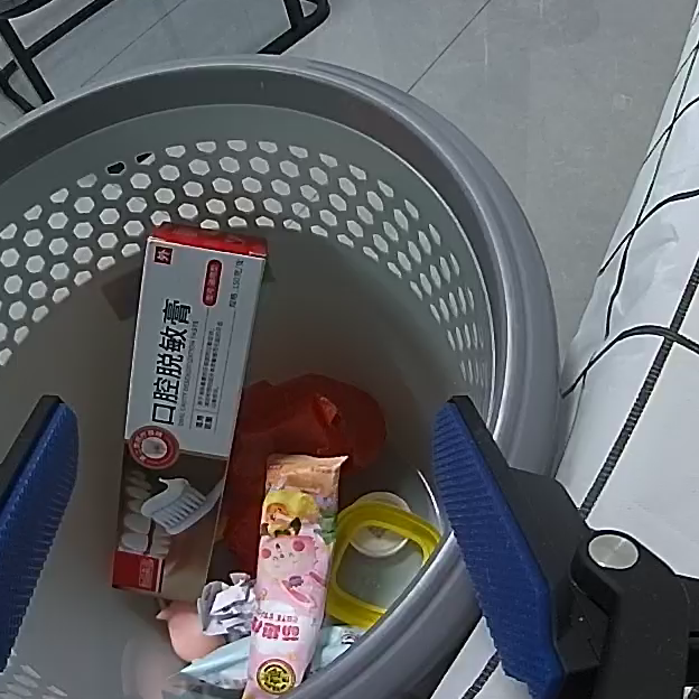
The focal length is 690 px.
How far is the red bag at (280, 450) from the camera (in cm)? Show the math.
True size ≈ 9.4 cm
Edge pixels: (223, 499), (357, 386)
Size in the image = √((357 − 223)² + (499 − 386)²) = 175 px
Depth = focal length × true size ÷ size in the image = 690 × 9.4 ÷ 175 = 37.1 cm
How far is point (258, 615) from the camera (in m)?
0.299
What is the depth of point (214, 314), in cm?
30.7
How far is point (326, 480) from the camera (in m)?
0.325
